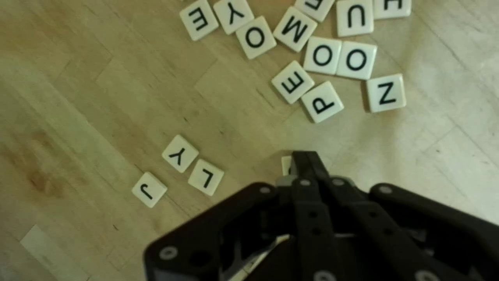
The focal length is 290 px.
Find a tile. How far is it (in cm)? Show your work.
Pixel: (293, 82)
Edges: (280, 93), (305, 71)
Size in pixels = √((305 − 280)² + (93 − 71)²) = 33 px
Real size ≈ 1.9 cm
Distance = focal length × real size / size in pixels = 290 × 1.9 / 33 = 16.7 cm
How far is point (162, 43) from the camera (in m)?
0.179
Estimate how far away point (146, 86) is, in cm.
18.6
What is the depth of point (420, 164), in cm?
16.7
